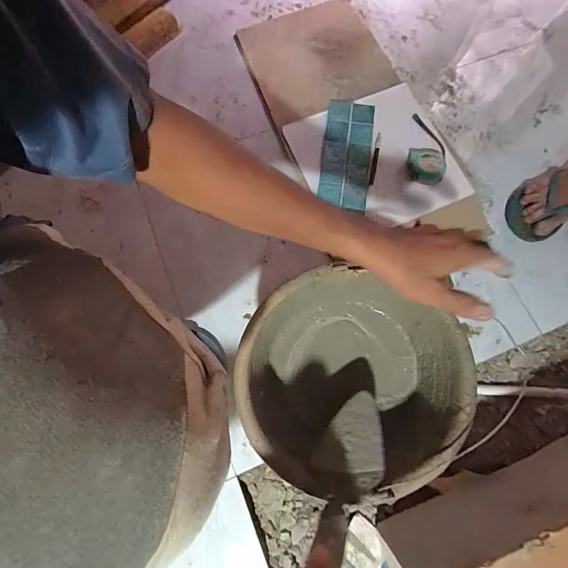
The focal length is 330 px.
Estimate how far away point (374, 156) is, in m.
0.672
